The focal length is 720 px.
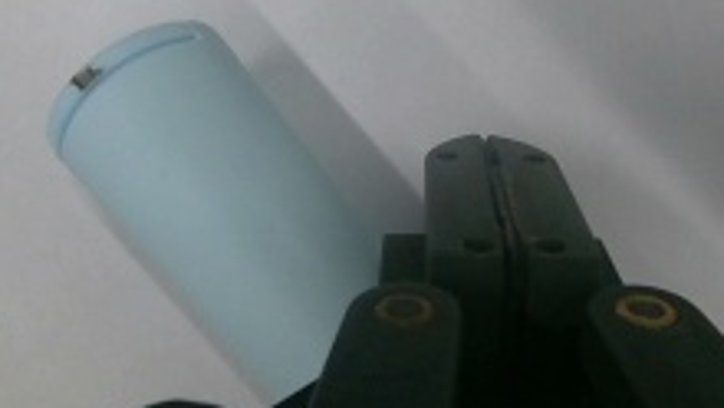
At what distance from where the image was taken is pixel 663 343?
0.065 meters

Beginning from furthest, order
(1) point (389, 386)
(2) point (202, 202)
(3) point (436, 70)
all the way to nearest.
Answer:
(3) point (436, 70) → (2) point (202, 202) → (1) point (389, 386)

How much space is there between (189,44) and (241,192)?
2.2 cm

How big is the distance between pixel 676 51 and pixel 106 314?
11.1 cm

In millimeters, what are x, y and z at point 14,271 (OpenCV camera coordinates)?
(-63, 12, 136)

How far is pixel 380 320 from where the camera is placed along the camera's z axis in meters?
0.072

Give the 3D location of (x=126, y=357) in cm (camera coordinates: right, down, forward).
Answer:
(-4.2, 2.7, 13.3)

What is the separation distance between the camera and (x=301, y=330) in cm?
9.5

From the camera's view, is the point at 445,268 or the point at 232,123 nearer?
the point at 445,268

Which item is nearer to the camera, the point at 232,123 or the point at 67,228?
the point at 232,123

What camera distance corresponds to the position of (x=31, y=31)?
0.136 meters

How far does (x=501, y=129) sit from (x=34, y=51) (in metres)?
0.087

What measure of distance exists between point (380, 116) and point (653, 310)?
6.6 centimetres

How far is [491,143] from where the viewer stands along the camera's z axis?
12.2 centimetres

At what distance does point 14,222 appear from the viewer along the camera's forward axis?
136mm

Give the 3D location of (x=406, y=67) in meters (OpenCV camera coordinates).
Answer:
(0.008, -0.024, 0.125)

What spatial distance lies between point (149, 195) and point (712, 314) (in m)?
0.092

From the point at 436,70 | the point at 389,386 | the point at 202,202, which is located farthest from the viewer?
the point at 436,70

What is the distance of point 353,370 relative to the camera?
6.4cm

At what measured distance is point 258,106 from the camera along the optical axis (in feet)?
0.305

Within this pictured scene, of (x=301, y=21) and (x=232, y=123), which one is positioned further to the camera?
(x=301, y=21)

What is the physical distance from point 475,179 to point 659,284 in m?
0.045

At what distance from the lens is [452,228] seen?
83 millimetres
